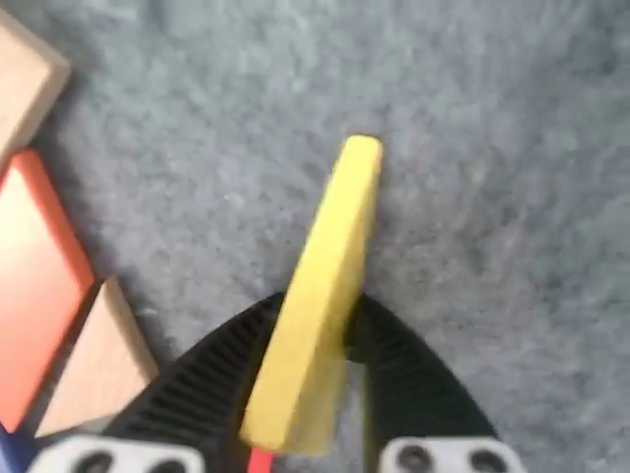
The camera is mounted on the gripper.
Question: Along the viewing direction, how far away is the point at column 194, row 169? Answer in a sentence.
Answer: In camera coordinates, the point at column 194, row 169 has a depth of 10.7 cm.

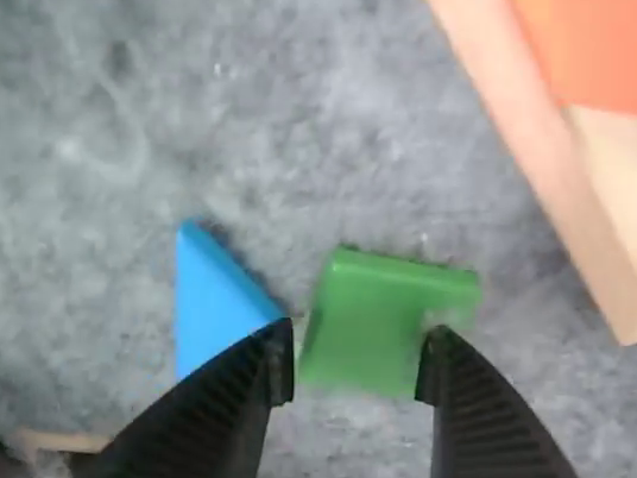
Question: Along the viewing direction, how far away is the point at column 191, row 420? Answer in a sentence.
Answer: In camera coordinates, the point at column 191, row 420 has a depth of 9.3 cm.

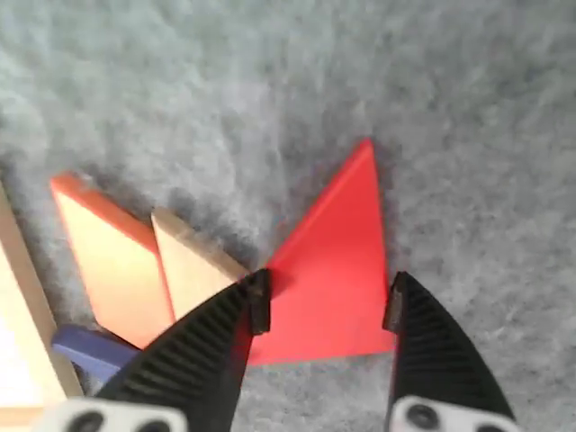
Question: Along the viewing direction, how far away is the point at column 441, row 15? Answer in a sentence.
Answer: In camera coordinates, the point at column 441, row 15 has a depth of 9.1 cm.

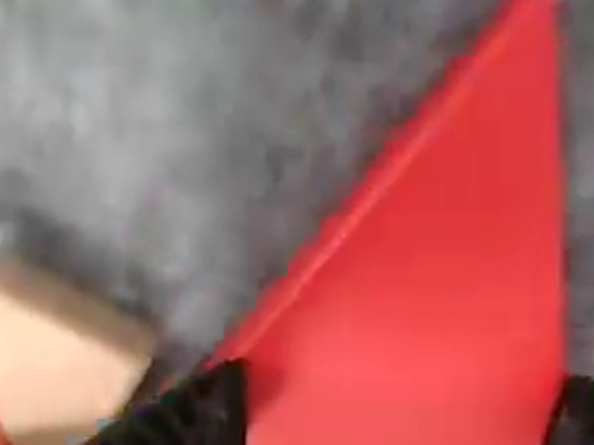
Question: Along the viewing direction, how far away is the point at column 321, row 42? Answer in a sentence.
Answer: In camera coordinates, the point at column 321, row 42 has a depth of 10.6 cm.

